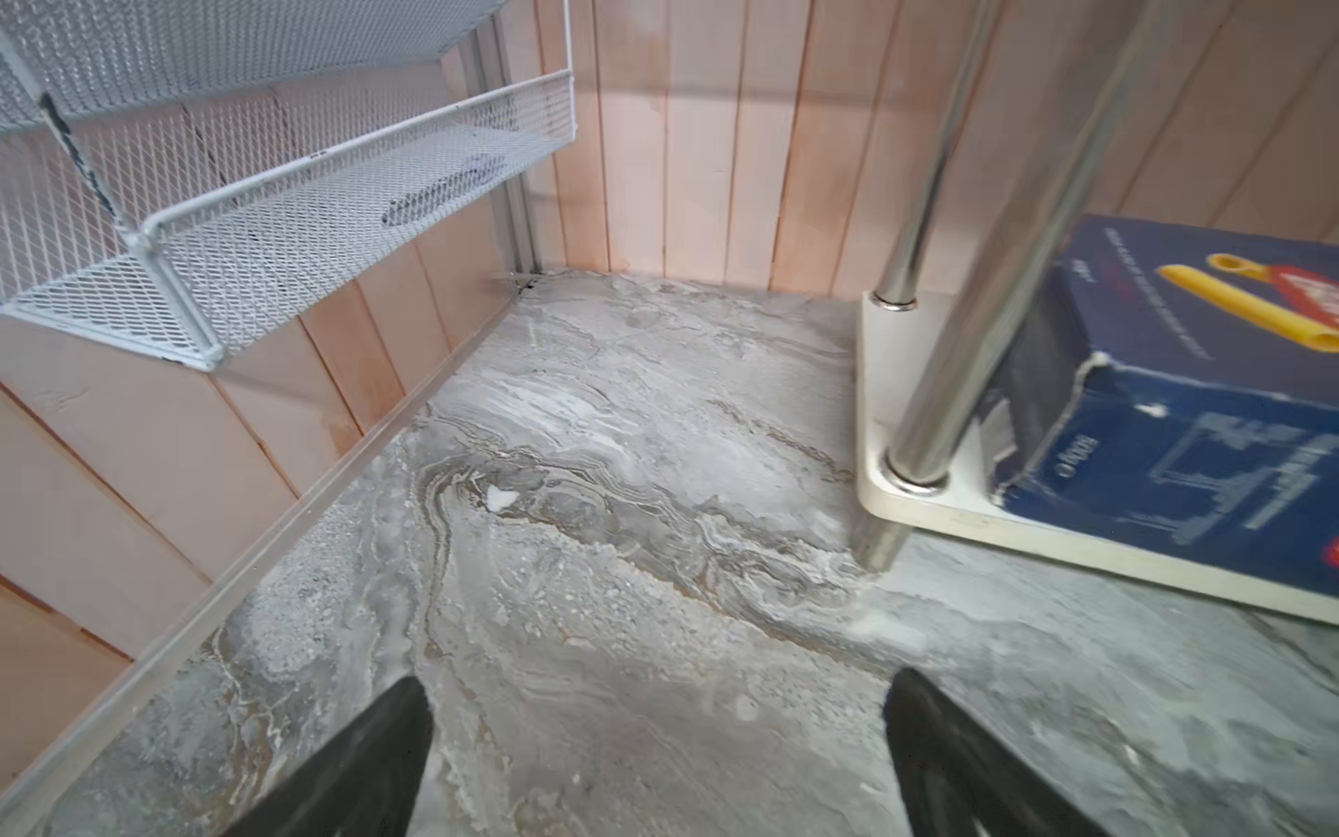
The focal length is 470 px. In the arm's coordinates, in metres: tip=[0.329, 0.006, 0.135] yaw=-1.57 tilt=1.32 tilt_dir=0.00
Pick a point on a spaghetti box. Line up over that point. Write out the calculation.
Spaghetti box: pixel (1160, 411)
Going straight down, the gripper lands: below the image
Offset right in the image ≈ 0.170 m
Offset up in the image ≈ 0.081 m
Image right, in the arm's axes = (cos(yaw), sin(yaw)) = (cos(-1.57), sin(-1.57)) = (0.001, -1.000)
Image up, in the arm's axes = (-sin(yaw), cos(yaw)) = (1.000, 0.001)
Move = offset right × image right + offset up × image up = 0.170 × (0.001, -1.000) + 0.081 × (1.000, 0.001) = (0.081, -0.170) m
New position = tip + move = (0.329, 0.006) + (0.081, -0.170) = (0.410, -0.164) m
Length of the move = √(0.081² + (-0.170)²) = 0.188 m
Already lined up (within 0.02 m)? 0.188 ≥ 0.02, so no
